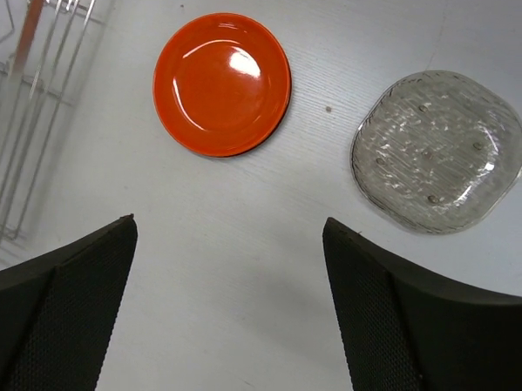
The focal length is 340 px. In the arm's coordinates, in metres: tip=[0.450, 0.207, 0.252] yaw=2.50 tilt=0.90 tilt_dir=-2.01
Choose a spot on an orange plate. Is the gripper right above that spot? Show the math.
Orange plate: at (222, 81)
Where the gripper would land: (289, 201)
Offset right in the picture ~ -0.073 m
Offset up in the picture ~ 0.133 m
Picture right, in the arm's axes = (cos(yaw), sin(yaw)) = (cos(2.50), sin(2.50)) = (-0.801, 0.598)
Picture up, in the arm's axes = (-sin(yaw), cos(yaw)) = (-0.598, -0.801)
Move = offset right * picture right + offset up * picture up = -0.073 * (-0.801, 0.598) + 0.133 * (-0.598, -0.801) = (-0.021, -0.150) m
Target = tip + move = (0.450, 0.207) + (-0.021, -0.150) = (0.429, 0.057) m
Distance to move = sqrt((-0.021)**2 + (-0.150)**2) = 0.151 m
Lined up (within 0.02 m)? 0.151 >= 0.02, so no
